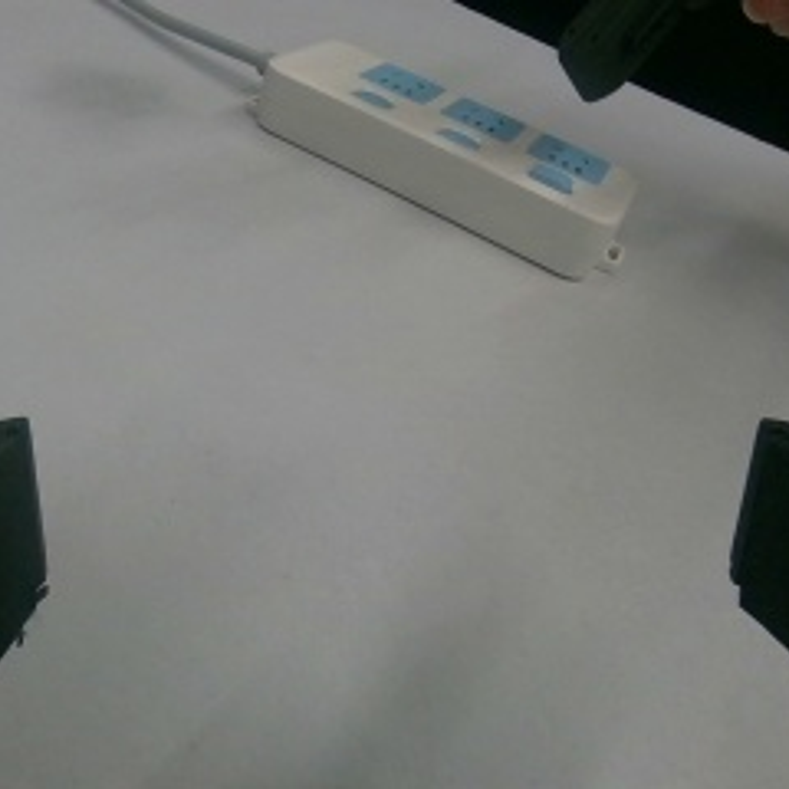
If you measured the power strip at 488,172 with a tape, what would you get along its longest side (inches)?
6.5 in

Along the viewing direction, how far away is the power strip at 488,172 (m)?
0.287 m

